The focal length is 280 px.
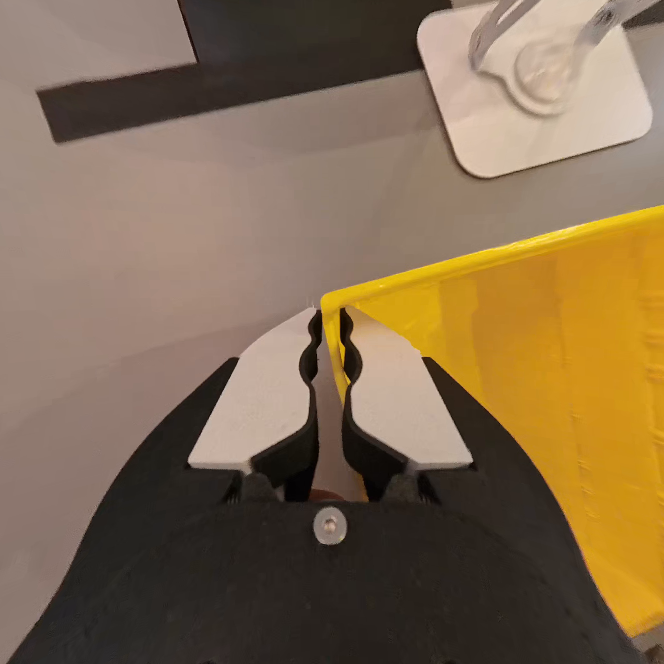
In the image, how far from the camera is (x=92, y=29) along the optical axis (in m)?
0.236

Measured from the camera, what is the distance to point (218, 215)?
23.7 centimetres

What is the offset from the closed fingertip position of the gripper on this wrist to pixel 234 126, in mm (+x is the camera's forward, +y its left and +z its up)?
(101, 86, 171)

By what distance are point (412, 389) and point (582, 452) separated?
0.248 m

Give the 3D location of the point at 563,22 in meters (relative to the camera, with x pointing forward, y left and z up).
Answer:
(0.282, -0.234, 0.314)

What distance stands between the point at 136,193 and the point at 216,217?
0.066 meters

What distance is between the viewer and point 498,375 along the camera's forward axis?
0.758 feet

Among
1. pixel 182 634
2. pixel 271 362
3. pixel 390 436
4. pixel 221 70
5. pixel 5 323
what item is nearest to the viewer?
pixel 182 634

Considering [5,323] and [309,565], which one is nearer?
[309,565]

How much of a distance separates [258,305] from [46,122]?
0.743 ft

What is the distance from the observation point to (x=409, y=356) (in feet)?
0.309

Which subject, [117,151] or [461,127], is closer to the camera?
[117,151]

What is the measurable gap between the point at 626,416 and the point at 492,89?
0.309 metres

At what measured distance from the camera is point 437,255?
0.257 m

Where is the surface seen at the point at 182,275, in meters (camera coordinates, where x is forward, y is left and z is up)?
(0.230, 0.124, 0.046)

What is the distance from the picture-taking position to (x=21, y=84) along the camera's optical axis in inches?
8.93

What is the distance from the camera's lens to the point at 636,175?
0.942ft

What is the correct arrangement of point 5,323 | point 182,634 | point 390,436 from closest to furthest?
point 182,634 < point 390,436 < point 5,323

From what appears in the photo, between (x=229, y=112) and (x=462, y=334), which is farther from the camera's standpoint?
(x=229, y=112)

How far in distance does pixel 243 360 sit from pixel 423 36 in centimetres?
36.0

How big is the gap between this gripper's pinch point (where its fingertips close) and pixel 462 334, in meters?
0.131

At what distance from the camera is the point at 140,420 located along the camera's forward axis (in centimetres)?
21.9

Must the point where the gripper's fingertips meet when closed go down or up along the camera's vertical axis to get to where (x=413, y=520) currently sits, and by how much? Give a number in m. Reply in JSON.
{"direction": "down", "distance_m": 0.044}

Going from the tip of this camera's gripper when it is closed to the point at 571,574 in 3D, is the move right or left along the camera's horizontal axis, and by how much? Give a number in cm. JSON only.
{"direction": "right", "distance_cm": 4.0}

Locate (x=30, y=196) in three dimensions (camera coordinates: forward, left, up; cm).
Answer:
(22.2, 24.0, 10.7)

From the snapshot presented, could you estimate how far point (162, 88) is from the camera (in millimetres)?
240

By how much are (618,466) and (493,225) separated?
219 millimetres
